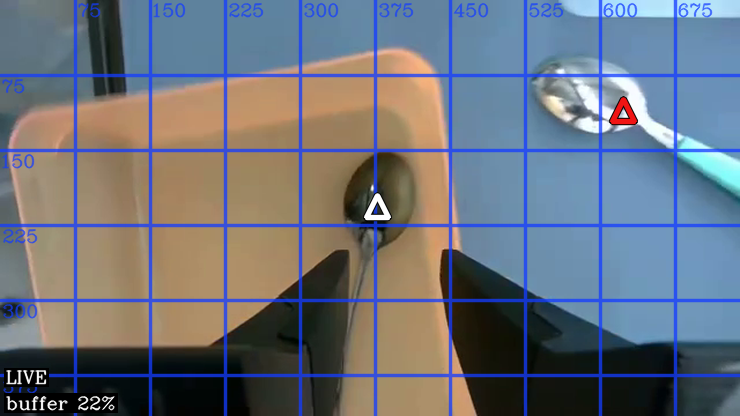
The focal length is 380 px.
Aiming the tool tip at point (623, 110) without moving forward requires 129 mm to the right and 34 mm up.
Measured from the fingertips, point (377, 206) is 92 mm away.
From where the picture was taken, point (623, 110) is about 203 mm away.
